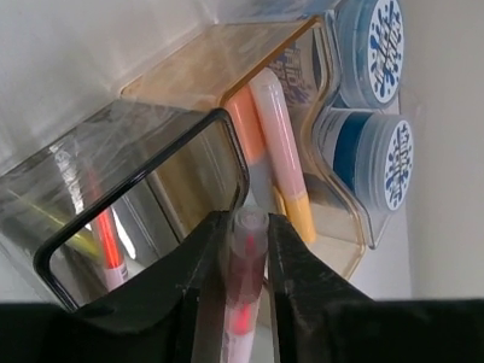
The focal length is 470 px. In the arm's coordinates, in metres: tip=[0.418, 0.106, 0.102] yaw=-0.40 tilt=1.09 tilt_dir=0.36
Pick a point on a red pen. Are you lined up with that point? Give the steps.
Red pen: pixel (248, 247)
Going straight down, the gripper lands at: (79, 180)
Gap right in the image ≈ -0.018 m, after correcting for the viewing angle (in raw pixels, the point is right of the landing spot)
Gap up in the image ≈ 0.001 m
Image right, in the arm's axes = (cos(yaw), sin(yaw)) = (cos(-0.40), sin(-0.40)) = (0.921, -0.389)
Image up, in the arm's axes = (-sin(yaw), cos(yaw)) = (0.389, 0.921)
Move = gap right × image right + gap up × image up = -0.018 × (0.921, -0.389) + 0.001 × (0.389, 0.921) = (-0.016, 0.008) m
New position = tip + move = (0.418, 0.106) + (-0.016, 0.008) = (0.402, 0.114) m
Distance to move = √((-0.016)² + 0.008²) = 0.018 m
Lined up (within 0.02 m)? 0.018 < 0.02, so yes
